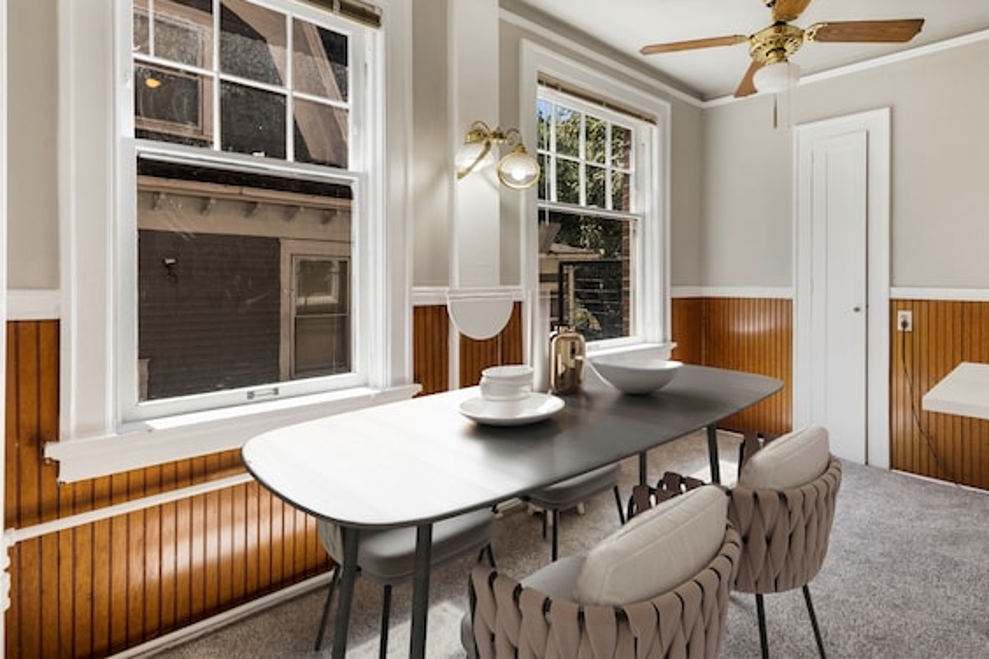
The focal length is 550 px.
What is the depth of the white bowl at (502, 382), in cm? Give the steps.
Endpoints: (479, 382), (532, 382)
Real span ≈ 15.3 cm
Apparent span = 532 - 479 = 53 px
Depth = focal length * real span / apparent span = 550 * 15.3 / 53 = 158.8 cm
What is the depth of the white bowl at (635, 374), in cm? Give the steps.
Endpoints: (589, 364), (681, 365)
Real span ≈ 31.0 cm
Apparent span = sqrt((681 - 589)^2 + (365 - 364)^2) = 92 px
Depth = focal length * real span / apparent span = 550 * 31.0 / 92 = 185.3 cm
